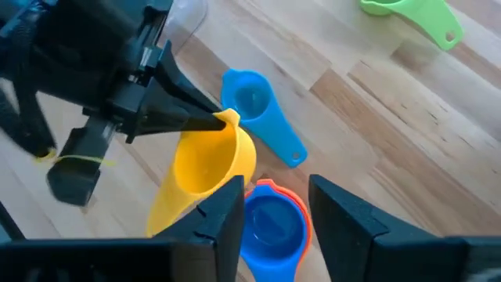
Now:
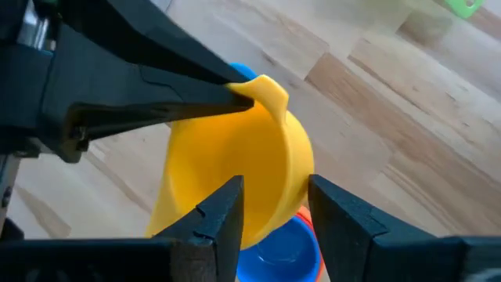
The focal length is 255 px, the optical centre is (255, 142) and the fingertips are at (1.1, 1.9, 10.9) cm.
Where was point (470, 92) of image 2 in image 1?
[450, 112]
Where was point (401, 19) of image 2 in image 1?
[395, 47]
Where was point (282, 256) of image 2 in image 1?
[275, 234]
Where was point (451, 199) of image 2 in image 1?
[426, 201]
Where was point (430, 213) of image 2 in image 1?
[407, 211]
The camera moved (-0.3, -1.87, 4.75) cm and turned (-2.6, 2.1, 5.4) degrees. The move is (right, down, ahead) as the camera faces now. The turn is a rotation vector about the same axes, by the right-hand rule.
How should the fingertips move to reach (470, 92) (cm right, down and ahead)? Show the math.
Match in image 1: (450, 112)
Lens distortion: small
Without the rotation = (450, 112) rotated by (2.6, -2.1, -5.4) degrees = (433, 84)
Parallax in x = 433 - 470 = -37 px
Pixels from centre = 433 - 255 = 178 px
Depth = (focal length × move right - pixels from centre × move ahead) / parallax = (255 × (-0.3) - 178 × 4.75) / (-37) = (-76.5 - 845.5) / (-37) = -922 / (-37) = 24.9 cm
Right of the camera ≈ 21.4 cm
Down from the camera ≈ -5.0 cm
Offset = (right, down, depth) - fingertips = (21.4, -5.0, 24.9) - (1.1, 1.9, 10.9) = (20.3, -6.9, 14.0) cm
Between the fingers? no
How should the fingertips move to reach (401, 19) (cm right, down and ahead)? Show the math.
Match in image 1: (395, 47)
Lens distortion: small
Without the rotation = (395, 47) rotated by (2.6, -2.1, -5.4) degrees = (376, 23)
Parallax in x = 376 - 401 = -25 px
Pixels from centre = 376 - 255 = 121 px
Depth = (focal length × move right - pixels from centre × move ahead) / parallax = (255 × (-0.3) - 121 × 4.75) / (-25) = (-76.5 - 574.75) / (-25) = -651.25 / (-25) = 26.1 cm
Right of the camera ≈ 15.2 cm
Down from the camera ≈ -12.7 cm
Offset = (right, down, depth) - fingertips = (15.2, -12.7, 26.1) - (1.1, 1.9, 10.9) = (14.1, -14.6, 15.2) cm
Between the fingers? no
